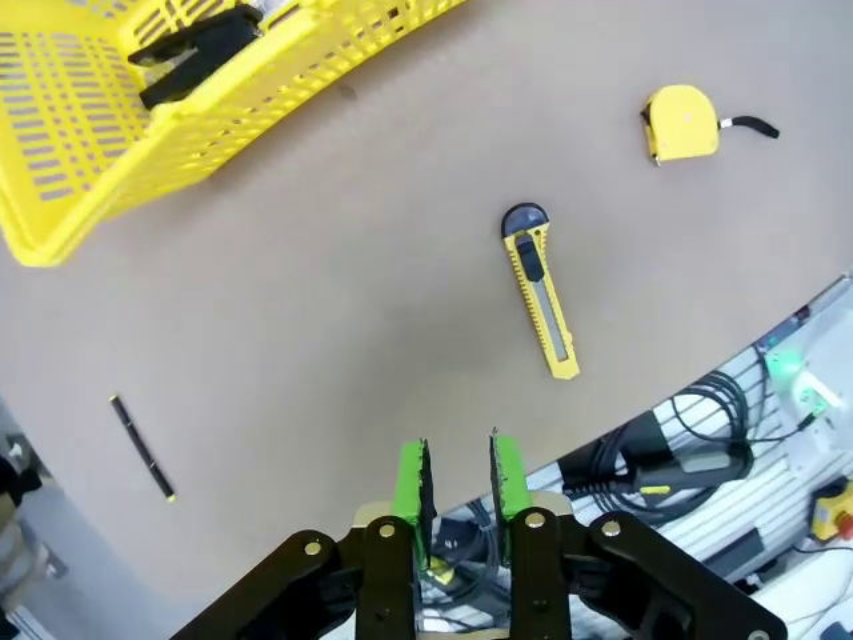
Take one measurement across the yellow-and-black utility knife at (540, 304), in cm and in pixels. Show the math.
Real size ≈ 14.3 cm
Edge pixels: (520, 204), (556, 378)
Size in pixels = sqrt((556 - 520)^2 + (378 - 204)^2) = 178 px
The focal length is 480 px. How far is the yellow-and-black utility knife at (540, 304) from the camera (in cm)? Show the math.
Depth = focal length * real size / size in pixels = 480 * 14.3 / 178 = 38.6 cm
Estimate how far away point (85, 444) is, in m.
0.47
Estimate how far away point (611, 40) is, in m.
0.31
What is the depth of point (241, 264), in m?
0.39
